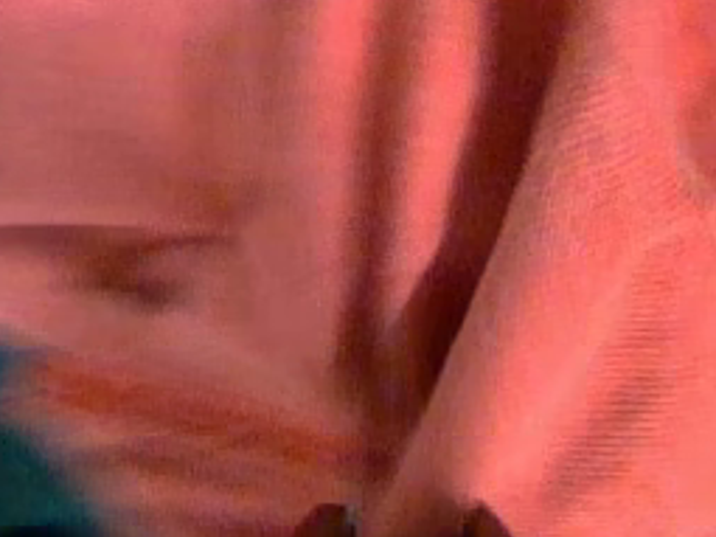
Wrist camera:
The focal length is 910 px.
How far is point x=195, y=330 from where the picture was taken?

0.113 metres

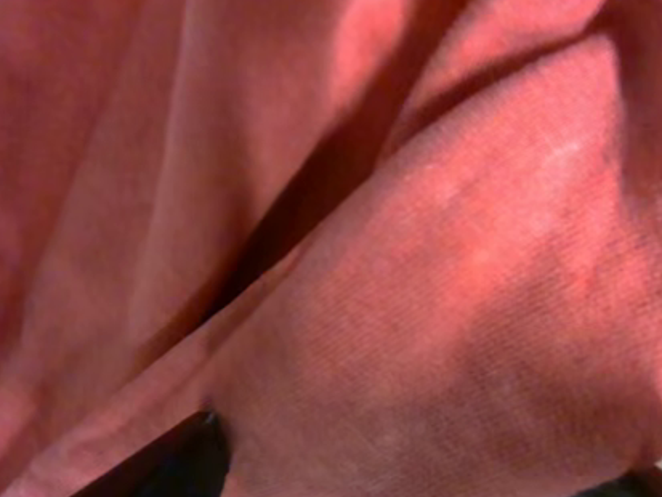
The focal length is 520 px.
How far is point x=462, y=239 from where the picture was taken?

0.075 metres

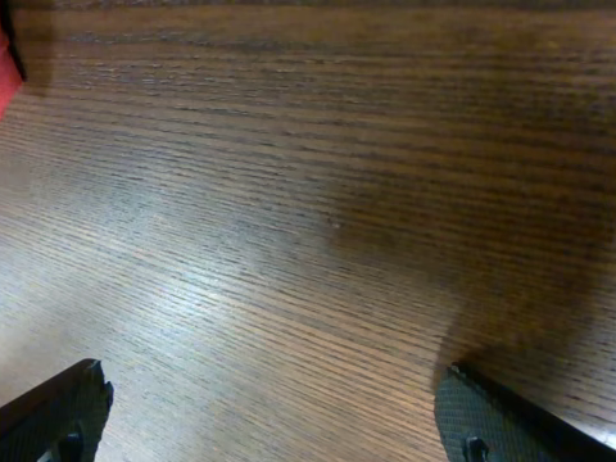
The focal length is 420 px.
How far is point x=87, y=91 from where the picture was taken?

0.124 metres

